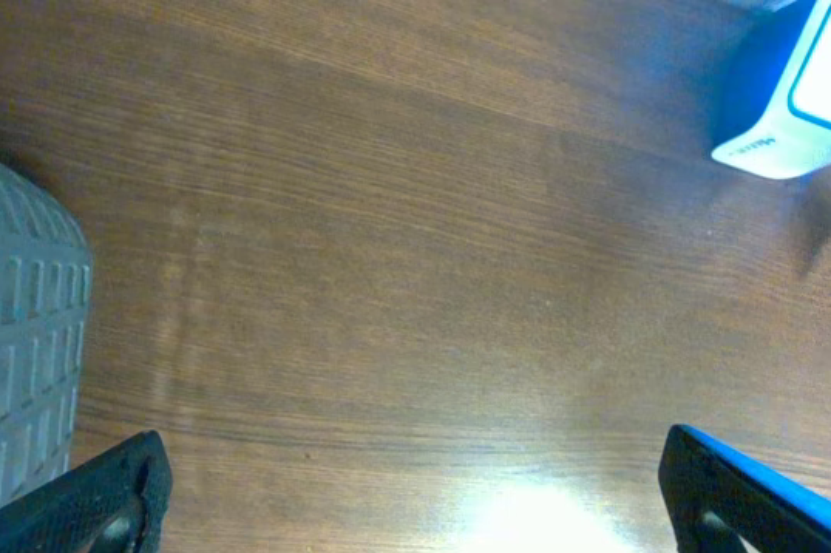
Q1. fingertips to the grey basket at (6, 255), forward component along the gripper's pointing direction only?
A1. 10.2cm

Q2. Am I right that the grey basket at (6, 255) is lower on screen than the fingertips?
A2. No

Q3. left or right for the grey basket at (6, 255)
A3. Left

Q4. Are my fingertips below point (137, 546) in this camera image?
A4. No

